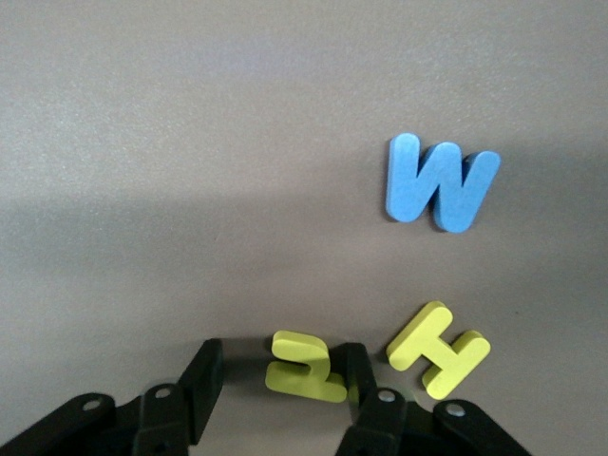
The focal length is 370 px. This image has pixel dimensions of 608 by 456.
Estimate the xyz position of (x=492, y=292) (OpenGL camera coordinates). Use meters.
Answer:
(0.074, -0.024, -0.146)

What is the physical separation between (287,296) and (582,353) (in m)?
0.124

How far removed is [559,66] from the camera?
0.130m

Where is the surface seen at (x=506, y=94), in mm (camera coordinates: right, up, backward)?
(73, 50, -133)

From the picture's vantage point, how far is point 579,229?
0.141 metres

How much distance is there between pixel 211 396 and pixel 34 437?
0.058 metres

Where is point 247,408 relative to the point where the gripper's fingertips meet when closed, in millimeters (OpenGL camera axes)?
(-15, -14, 6)

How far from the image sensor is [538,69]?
0.131 meters

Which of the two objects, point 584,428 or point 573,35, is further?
point 584,428

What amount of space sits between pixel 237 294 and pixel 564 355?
0.449ft

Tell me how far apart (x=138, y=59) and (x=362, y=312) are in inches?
5.02

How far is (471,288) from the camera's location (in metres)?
0.146

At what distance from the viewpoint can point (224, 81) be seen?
133mm

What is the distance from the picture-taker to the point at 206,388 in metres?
0.136

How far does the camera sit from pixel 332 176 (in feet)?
0.456

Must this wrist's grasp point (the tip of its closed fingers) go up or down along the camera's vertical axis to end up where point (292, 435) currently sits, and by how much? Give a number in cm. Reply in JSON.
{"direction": "down", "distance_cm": 2.7}

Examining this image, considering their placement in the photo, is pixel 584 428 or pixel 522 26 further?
pixel 584 428

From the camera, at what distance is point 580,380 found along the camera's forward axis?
15.3cm

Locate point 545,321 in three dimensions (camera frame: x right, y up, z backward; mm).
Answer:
(97, -36, -148)

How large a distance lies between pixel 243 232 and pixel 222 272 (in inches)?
0.73

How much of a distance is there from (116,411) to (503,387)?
0.486 ft

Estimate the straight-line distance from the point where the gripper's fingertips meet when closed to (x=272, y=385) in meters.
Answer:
0.017

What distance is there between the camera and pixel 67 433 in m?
0.098

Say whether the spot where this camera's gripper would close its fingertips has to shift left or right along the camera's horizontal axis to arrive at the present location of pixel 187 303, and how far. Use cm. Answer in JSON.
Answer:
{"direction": "left", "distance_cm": 3.8}

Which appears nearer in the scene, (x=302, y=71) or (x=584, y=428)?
(x=302, y=71)
